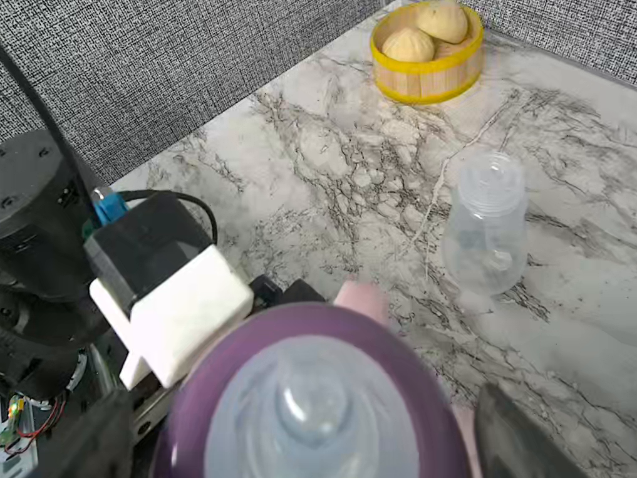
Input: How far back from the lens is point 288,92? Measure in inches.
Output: 27.9 inches
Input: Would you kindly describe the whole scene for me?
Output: A marbled white and grey surface holds a clear open bottle and a small yellow-rimmed basket with pale buns in it, with grey woven-textured panels behind. Close to the camera is a purple ring with a translucent nipple-like top. Black and white robot parts with cables are on the left.
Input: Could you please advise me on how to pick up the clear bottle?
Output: Grip it gently around its body and keep it upright, as its top appears to be open.
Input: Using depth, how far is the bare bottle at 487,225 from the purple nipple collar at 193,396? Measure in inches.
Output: 12.5 inches
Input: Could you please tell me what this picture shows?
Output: It shows a robot's close-up view of a marbled tabletop with a purple-ringed translucent top in front, a clear bottle, and a small basket of buns.
